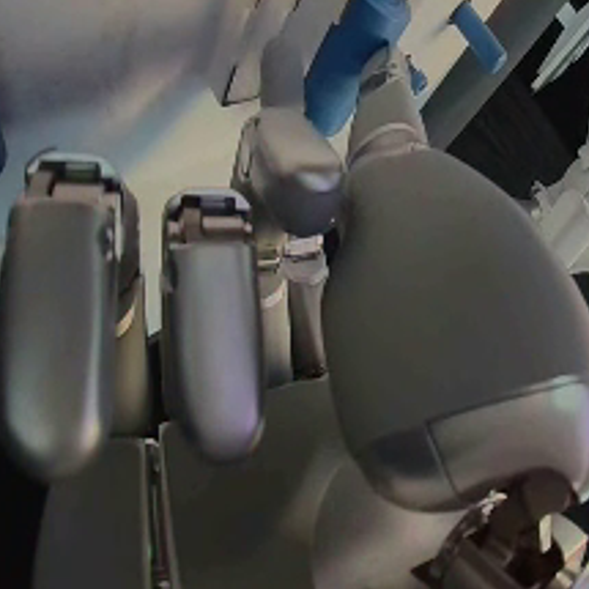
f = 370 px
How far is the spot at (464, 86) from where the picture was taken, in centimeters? 41.4 cm from the camera.
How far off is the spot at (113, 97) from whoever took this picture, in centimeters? Maybe 10.6 cm.
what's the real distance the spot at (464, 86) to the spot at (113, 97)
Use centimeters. Roughly 45.1 cm.
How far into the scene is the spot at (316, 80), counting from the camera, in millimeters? Looks like 133 mm.
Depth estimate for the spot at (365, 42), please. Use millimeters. It's about 113 mm away.
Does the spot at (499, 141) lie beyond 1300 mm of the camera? Yep.
